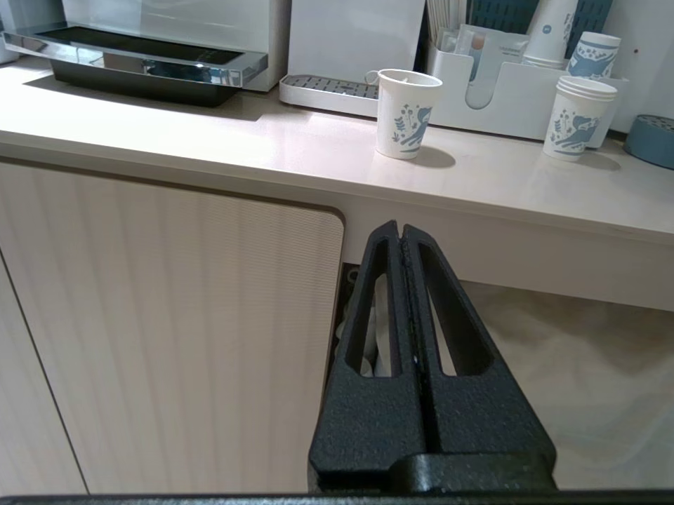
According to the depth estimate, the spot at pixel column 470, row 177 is 52 cm from the camera.
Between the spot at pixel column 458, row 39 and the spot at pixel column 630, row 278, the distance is 37 cm.
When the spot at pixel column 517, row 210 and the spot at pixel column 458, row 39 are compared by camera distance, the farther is the spot at pixel column 458, row 39.
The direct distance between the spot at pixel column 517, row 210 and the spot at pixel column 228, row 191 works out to 31 cm.
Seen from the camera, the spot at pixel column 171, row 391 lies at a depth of 67 cm.
